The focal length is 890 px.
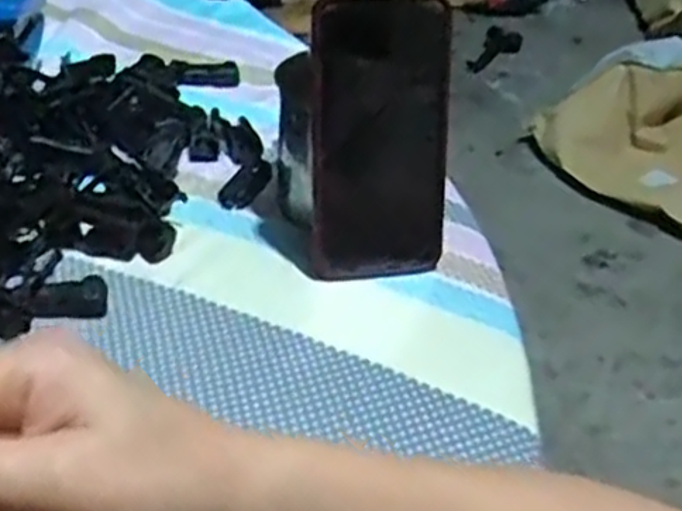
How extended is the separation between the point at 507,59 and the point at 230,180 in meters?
2.391

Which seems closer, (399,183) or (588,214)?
(399,183)

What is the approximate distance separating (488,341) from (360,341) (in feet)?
0.260

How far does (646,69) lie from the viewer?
94.42 inches

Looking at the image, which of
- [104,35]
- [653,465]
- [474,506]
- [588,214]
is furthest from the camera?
[588,214]

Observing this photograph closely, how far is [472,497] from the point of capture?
0.317 metres

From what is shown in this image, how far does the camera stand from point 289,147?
561 mm

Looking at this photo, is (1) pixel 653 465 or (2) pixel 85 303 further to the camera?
(1) pixel 653 465

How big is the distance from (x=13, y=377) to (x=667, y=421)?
1514 millimetres

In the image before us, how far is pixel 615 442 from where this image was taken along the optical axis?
1534 mm

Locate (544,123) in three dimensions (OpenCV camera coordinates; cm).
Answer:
(54.6, -35.6, 238.7)

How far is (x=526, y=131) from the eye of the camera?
2.391m

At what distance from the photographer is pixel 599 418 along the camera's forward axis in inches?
61.31

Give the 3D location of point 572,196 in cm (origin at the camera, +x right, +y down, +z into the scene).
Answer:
(56.8, -14.5, 218.4)

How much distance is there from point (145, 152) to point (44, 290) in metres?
0.145

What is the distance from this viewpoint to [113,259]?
530 millimetres

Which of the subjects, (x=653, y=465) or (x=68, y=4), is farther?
(x=653, y=465)

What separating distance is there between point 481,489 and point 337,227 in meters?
0.238

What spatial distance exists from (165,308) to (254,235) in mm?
86

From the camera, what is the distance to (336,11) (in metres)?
0.460

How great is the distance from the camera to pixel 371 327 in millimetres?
526

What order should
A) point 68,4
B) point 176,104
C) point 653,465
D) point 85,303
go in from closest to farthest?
point 85,303, point 176,104, point 68,4, point 653,465

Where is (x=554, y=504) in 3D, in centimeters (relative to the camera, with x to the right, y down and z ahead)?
(7.9, 9.2, 33.2)
